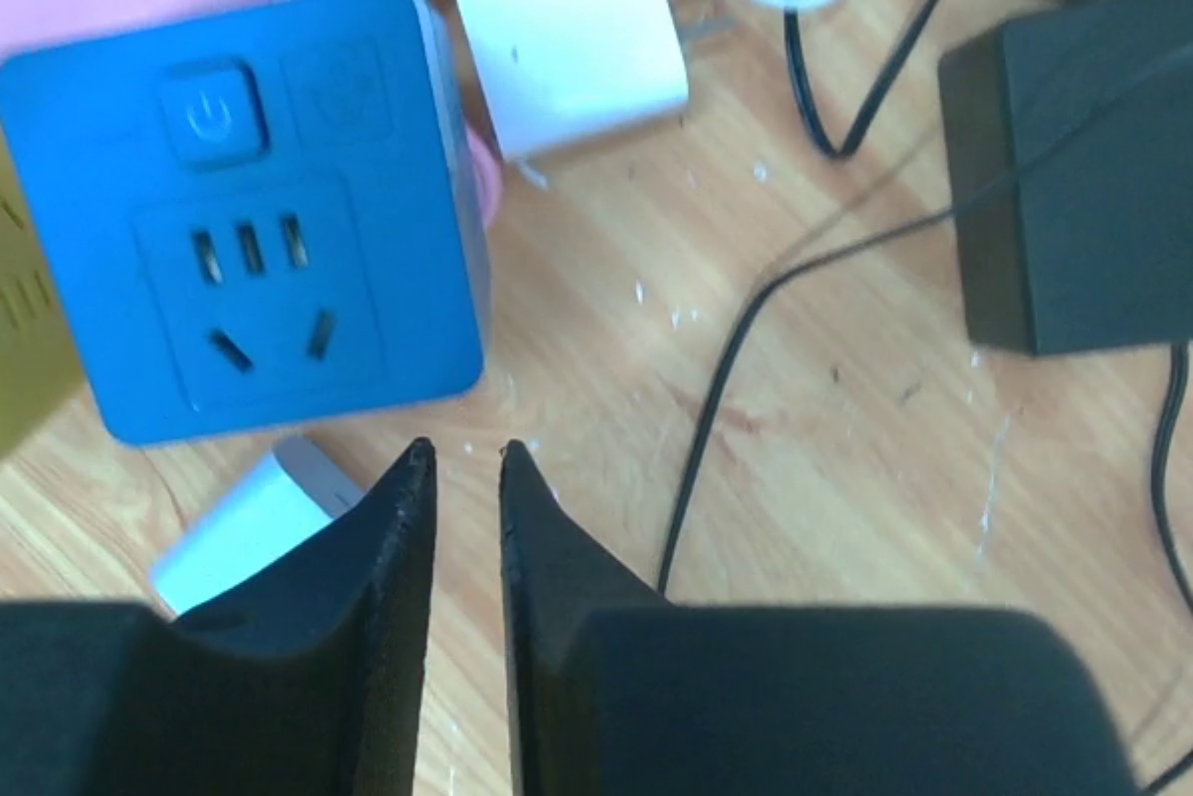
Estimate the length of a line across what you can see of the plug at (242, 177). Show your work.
True size ~ 5.7 cm
Endpoints: (211, 17), (291, 422)
Apparent size = sqrt((291 - 211)**2 + (422 - 17)**2) = 413 px
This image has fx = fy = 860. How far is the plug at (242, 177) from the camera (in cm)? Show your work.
Depth = focal length * true size / apparent size = 860 * 5.7 / 413 = 11.9 cm
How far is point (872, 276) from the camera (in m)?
0.206
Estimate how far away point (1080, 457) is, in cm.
20.8
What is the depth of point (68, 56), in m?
0.113
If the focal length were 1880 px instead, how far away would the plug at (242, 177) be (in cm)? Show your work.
Depth = focal length * true size / apparent size = 1880 * 5.7 / 413 = 25.9 cm
